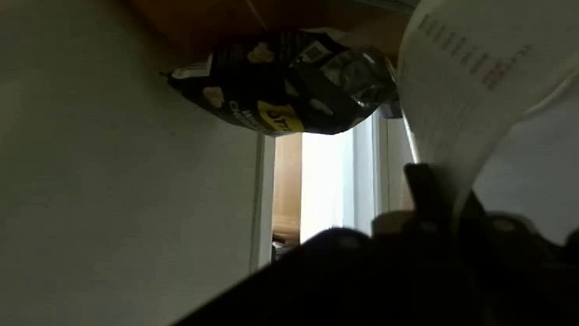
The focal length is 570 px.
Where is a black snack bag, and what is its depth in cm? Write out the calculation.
Position in the image: (286, 83)
Endpoints: (280, 32), (283, 134)
Size in pixels = √((283 − 280)² + (134 − 32)²) = 102 px
Physical size ≈ 7.9 cm
Depth = focal length × physical size / size in pixels = 570 × 7.9 / 102 = 44.1 cm
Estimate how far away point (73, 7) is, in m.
0.387
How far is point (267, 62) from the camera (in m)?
0.422
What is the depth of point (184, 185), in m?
0.481
